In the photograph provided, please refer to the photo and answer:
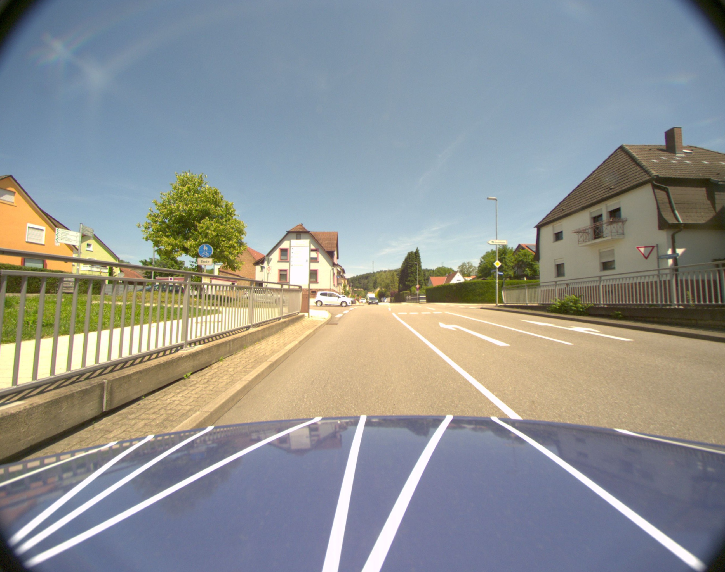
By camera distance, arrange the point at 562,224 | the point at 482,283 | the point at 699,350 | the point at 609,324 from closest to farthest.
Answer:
the point at 699,350
the point at 609,324
the point at 562,224
the point at 482,283

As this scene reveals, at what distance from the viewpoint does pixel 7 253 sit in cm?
2016

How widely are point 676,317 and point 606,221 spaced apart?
1068cm

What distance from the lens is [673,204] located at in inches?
521

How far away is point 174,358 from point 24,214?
31.2m

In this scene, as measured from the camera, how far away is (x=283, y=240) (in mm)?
33852

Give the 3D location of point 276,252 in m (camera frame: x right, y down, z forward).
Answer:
(-11.55, -4.83, 33.79)

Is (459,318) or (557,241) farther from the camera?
(557,241)

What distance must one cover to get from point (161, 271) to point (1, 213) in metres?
31.3

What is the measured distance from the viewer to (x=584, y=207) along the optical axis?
17.3 metres

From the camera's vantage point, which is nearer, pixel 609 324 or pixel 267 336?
pixel 267 336

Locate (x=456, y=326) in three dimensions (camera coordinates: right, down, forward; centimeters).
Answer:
(393, 159, 1080)

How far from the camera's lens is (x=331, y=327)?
1133cm

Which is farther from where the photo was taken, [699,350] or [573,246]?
[573,246]

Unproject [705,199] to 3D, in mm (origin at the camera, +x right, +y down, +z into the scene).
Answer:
(18054, -4735, 13476)

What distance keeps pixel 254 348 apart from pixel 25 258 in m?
29.4

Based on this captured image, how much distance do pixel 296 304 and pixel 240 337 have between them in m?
4.66

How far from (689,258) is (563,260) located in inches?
265

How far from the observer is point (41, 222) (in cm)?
2213

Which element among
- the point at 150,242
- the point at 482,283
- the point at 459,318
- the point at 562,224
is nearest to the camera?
the point at 459,318

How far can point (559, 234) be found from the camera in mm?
21665

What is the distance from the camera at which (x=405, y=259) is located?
7140 centimetres

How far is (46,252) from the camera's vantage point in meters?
22.4
